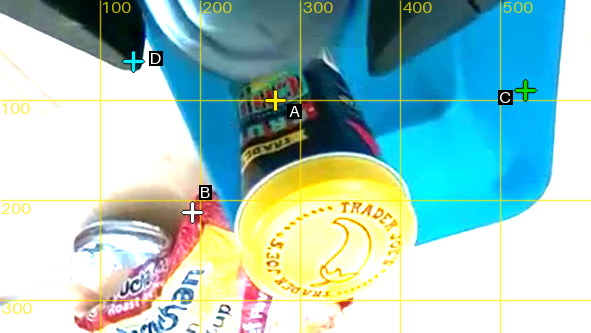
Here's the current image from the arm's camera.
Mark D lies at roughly 0.10m from the camera.
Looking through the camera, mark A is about 0.15m away.
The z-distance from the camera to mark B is 0.21m.
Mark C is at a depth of 0.19m.
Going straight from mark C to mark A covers 0.11m.
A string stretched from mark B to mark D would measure 0.12m.
